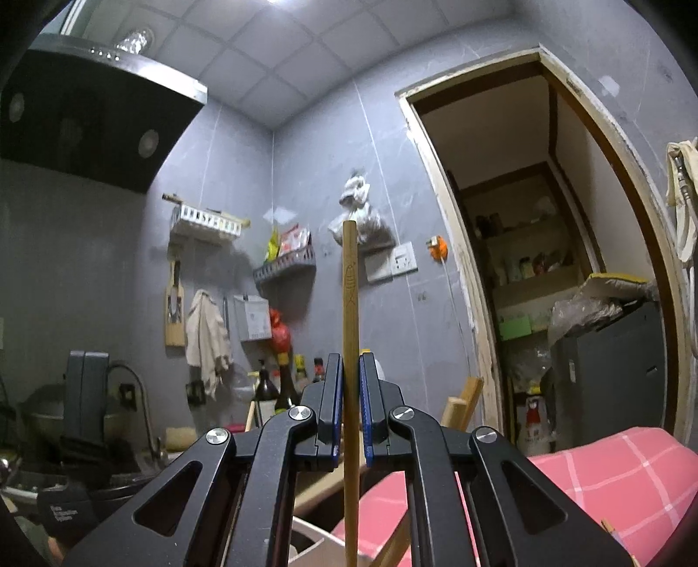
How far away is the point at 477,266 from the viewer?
28.92 inches

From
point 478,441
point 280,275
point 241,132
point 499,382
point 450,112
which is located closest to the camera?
point 478,441

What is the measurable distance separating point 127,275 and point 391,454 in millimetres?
884

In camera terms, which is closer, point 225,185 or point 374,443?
point 374,443

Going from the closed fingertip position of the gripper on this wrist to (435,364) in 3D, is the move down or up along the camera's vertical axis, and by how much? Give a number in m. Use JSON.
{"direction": "down", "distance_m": 0.172}

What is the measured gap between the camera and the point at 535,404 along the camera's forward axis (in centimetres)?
122.7

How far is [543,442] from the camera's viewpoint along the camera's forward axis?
1.073m

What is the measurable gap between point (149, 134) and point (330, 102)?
96.6cm

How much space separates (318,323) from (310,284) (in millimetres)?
155

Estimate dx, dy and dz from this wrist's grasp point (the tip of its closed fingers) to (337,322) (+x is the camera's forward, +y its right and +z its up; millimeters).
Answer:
(795, -31, -73)

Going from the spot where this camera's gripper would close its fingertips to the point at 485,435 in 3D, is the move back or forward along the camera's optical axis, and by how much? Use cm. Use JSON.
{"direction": "back", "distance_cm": 6.7}

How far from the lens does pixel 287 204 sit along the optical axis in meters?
1.173

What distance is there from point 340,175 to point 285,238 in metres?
0.333

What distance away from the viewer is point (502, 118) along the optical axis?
1274mm

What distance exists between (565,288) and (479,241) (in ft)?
2.555

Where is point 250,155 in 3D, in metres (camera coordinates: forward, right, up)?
(1.188, -0.494, 0.694)

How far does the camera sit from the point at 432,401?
27.56 inches

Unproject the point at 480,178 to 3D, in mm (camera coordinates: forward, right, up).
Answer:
(1831, 1081, 908)

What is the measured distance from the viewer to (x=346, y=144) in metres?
1.024

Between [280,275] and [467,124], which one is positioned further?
[467,124]

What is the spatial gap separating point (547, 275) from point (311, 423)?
6.831 ft

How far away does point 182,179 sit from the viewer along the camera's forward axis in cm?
84.2

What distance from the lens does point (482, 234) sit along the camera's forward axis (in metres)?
1.852

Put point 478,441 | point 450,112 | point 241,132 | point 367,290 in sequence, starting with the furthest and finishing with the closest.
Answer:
point 450,112
point 241,132
point 367,290
point 478,441

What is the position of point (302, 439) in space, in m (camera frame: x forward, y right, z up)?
(0.070, -0.013, -0.044)

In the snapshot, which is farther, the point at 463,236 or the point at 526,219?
the point at 526,219

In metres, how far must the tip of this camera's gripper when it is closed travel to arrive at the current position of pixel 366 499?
0.334
